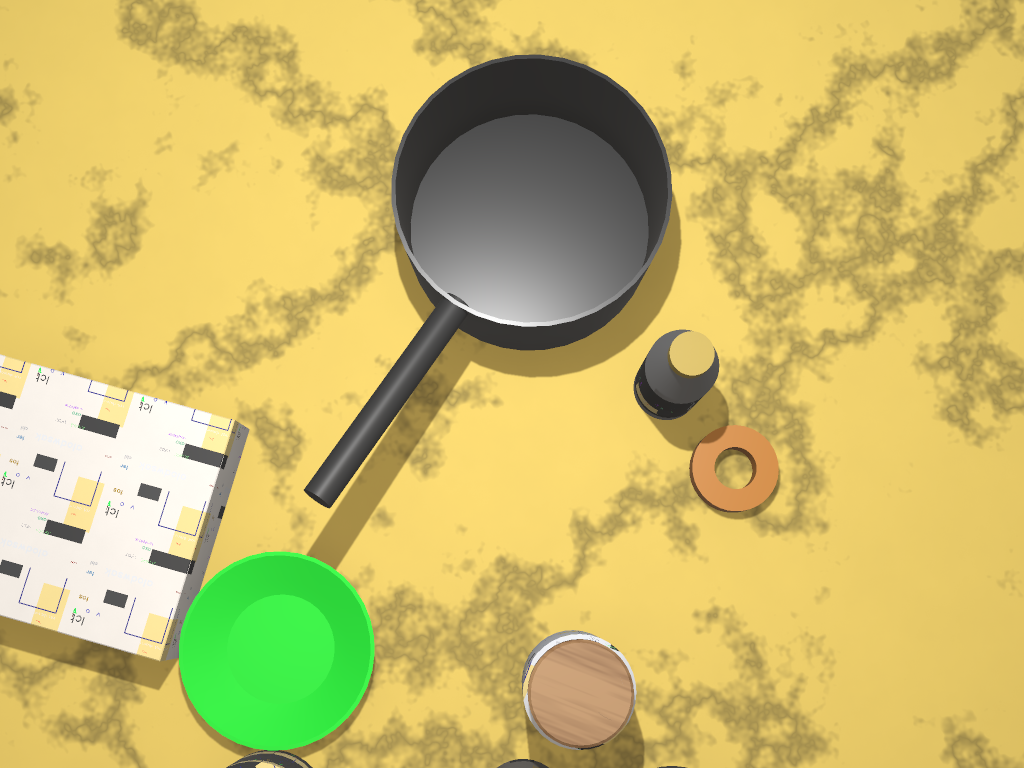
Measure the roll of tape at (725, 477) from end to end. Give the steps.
True size ≈ 6.7 cm
Endpoints: (703, 500), (765, 438)
Size in pixels = √((765 - 703)² + (500 - 438)²) = 88 px
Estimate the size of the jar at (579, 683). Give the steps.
True size ≈ 7.8 cm
Endpoints: (579, 631), (579, 749)
Size in pixels = 749 - 631 = 118 px
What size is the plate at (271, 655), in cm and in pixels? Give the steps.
True size ≈ 14.5 cm
Endpoints: (206, 721), (346, 580)
Size in pixels = √((346 - 206)² + (721 - 580)²) = 199 px
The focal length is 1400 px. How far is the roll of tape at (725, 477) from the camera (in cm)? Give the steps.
Distance = focal length × true size / size in pixels = 1400 × 6.7 / 88 = 106.6 cm
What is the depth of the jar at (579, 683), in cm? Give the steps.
Distance = focal length × true size / size in pixels = 1400 × 7.8 / 118 = 92.5 cm
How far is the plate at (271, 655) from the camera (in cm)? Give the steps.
Distance = focal length × true size / size in pixels = 1400 × 14.5 / 199 = 102.0 cm
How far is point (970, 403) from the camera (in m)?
1.087
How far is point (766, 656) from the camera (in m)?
1.059
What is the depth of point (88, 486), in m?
1.018
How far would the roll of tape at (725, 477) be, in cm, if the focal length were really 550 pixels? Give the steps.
Distance = focal length × true size / size in pixels = 550 × 6.7 / 88 = 41.9 cm
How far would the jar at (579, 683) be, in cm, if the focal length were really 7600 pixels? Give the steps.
Distance = focal length × true size / size in pixels = 7600 × 7.8 / 118 = 502.4 cm
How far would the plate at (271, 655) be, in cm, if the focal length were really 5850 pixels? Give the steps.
Distance = focal length × true size / size in pixels = 5850 × 14.5 / 199 = 426.3 cm
